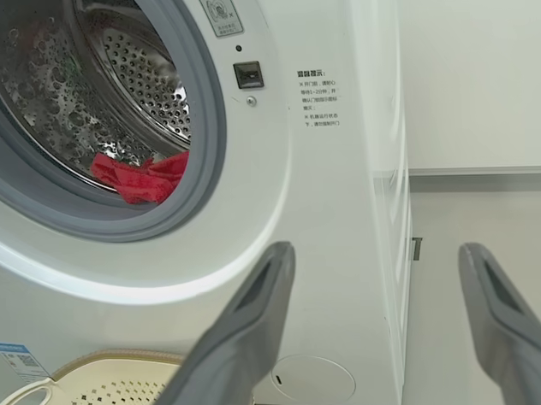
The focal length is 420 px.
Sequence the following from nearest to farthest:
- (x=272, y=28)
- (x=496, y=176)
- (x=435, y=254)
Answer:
(x=272, y=28) < (x=435, y=254) < (x=496, y=176)

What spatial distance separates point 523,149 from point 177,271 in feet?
2.45

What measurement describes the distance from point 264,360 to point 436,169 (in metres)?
0.92

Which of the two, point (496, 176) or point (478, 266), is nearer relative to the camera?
point (478, 266)

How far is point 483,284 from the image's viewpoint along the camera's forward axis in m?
0.08

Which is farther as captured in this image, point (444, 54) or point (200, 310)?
point (444, 54)

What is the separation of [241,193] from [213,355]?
0.34 m

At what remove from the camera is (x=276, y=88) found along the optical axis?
33.9 cm

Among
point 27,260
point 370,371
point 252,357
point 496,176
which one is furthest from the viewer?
point 496,176

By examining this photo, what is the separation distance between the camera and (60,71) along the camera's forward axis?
702 mm

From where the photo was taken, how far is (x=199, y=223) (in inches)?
17.27

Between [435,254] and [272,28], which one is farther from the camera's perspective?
[435,254]

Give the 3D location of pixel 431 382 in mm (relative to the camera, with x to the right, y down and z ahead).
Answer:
(216, 246, 538)

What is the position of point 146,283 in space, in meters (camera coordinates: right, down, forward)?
(-0.134, 0.090, 0.504)

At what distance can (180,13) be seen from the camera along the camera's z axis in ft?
1.09

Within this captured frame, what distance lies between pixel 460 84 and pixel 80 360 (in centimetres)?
78.1

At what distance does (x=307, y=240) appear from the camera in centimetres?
38.7

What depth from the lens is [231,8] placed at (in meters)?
0.32

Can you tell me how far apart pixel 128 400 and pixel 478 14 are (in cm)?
83.2

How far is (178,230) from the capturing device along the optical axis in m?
0.45

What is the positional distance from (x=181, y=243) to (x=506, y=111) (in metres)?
0.70

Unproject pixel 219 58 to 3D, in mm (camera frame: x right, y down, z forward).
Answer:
(-38, -111, 342)

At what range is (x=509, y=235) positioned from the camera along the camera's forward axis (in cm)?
76.5
